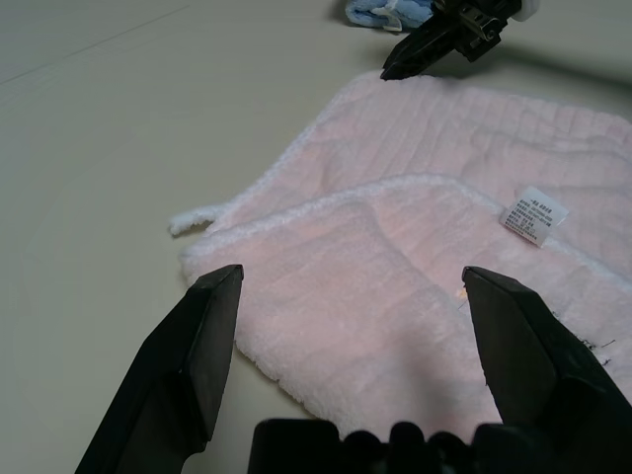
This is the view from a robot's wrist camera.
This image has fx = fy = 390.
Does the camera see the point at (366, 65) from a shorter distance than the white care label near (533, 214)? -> No.
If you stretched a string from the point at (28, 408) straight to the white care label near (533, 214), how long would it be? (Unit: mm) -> The distance is about 276 millimeters.
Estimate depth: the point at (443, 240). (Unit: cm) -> 23 centimeters from the camera.
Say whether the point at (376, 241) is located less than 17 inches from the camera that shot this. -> Yes.
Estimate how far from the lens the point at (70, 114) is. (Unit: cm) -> Maybe 33 centimeters.
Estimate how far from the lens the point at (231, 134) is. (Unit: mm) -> Its depth is about 304 millimeters.
